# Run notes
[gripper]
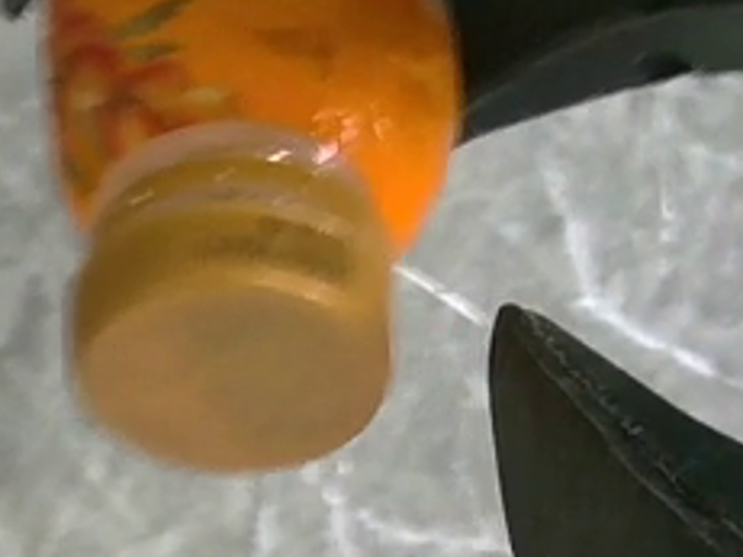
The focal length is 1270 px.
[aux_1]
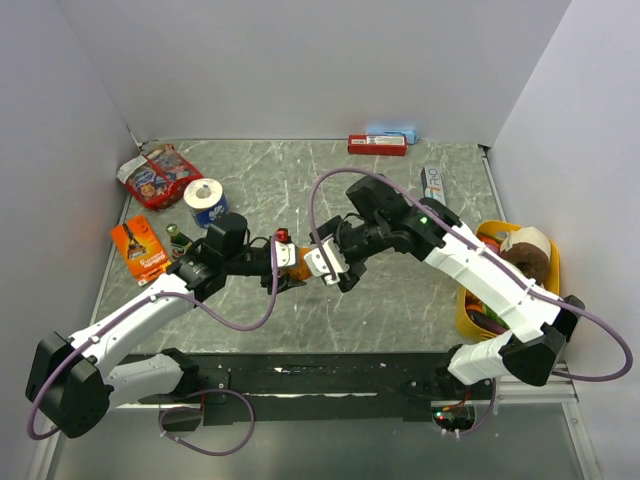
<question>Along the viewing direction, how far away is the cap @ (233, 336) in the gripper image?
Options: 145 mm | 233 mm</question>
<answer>145 mm</answer>
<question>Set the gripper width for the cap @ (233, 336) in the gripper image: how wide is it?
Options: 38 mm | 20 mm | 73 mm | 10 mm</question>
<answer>38 mm</answer>
